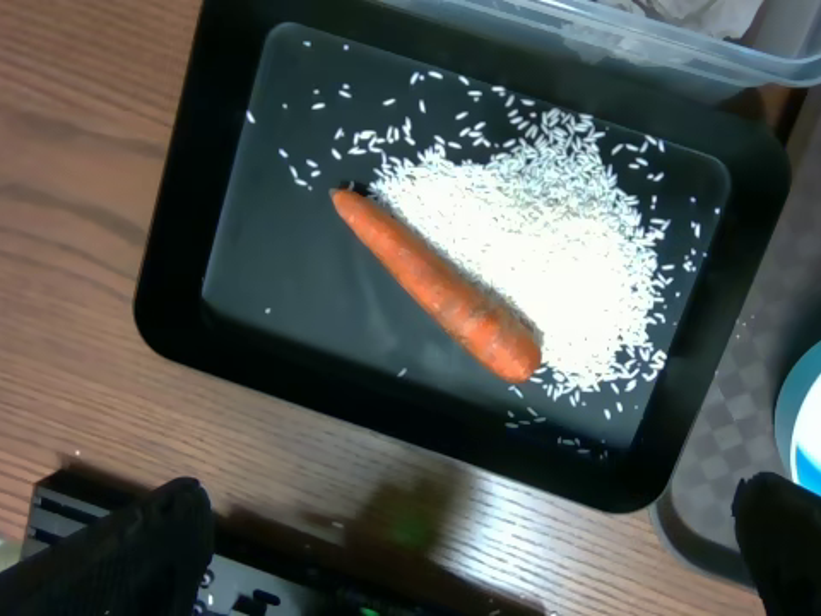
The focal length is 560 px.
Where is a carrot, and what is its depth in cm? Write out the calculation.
Pixel: (430, 307)
Edges: (330, 194), (536, 366)
Size in pixels = √((536 − 330)² + (366 − 194)²) = 268 px
True size ≈ 13.4 cm
Depth = focal length × true size ÷ size in pixels = 560 × 13.4 ÷ 268 = 28.0 cm
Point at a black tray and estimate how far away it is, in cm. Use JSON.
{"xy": [192, 257], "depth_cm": 29.2}
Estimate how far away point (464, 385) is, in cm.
29.7
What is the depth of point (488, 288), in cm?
28.5
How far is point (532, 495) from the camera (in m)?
0.304
